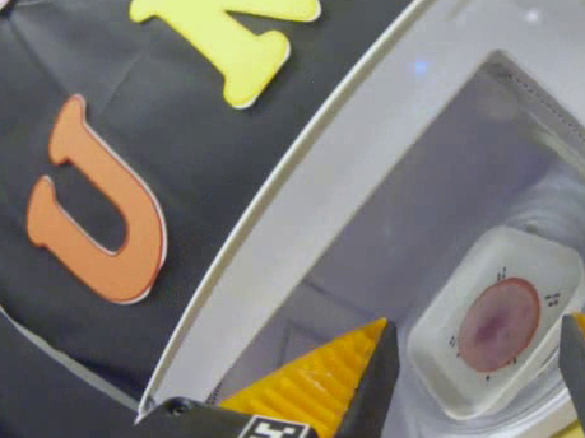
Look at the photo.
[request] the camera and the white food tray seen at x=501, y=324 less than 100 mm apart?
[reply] Nope.
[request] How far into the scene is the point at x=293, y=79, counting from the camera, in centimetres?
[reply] ~47.7 cm.
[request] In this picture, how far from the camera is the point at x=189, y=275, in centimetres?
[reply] ~60.0 cm.
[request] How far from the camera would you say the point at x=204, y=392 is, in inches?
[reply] ~7.8 in.
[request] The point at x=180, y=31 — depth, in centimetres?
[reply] ~49.6 cm.
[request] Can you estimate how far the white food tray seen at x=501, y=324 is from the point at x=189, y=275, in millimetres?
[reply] ~456 mm.
